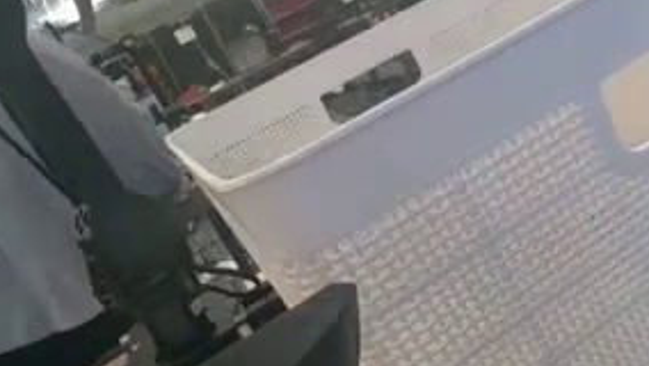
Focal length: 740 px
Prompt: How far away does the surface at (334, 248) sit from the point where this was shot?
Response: 196mm

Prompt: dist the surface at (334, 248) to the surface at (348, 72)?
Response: 369mm

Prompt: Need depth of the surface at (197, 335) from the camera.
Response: 757mm

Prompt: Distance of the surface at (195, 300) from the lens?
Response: 790mm

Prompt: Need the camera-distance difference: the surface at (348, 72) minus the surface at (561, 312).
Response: 335mm

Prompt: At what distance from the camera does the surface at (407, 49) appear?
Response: 554mm

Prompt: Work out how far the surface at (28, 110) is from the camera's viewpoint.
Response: 707mm

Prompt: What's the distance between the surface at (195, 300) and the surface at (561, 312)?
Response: 613mm

